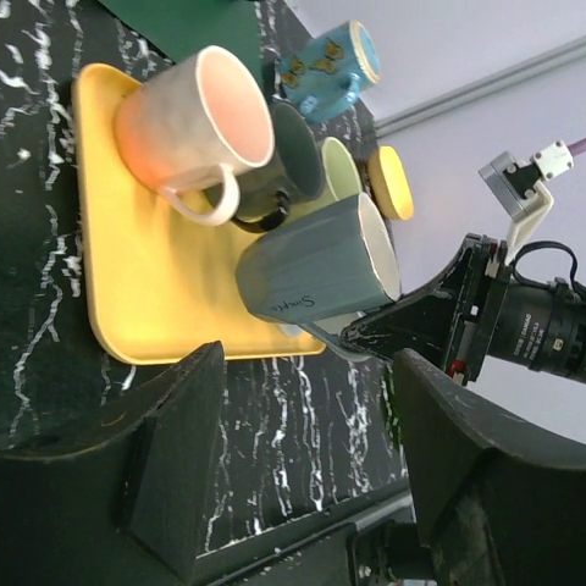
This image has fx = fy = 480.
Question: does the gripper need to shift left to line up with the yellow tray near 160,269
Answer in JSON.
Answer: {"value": true}

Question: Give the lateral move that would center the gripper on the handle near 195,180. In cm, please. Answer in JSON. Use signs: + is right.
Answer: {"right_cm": -8.9}

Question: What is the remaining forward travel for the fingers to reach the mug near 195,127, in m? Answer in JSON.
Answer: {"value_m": 0.207}

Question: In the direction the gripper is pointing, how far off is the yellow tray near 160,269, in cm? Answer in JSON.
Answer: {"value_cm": 16.8}

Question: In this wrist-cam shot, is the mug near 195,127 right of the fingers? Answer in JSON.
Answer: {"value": false}

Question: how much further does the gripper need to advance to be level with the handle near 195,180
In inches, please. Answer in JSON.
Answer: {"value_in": 8.3}

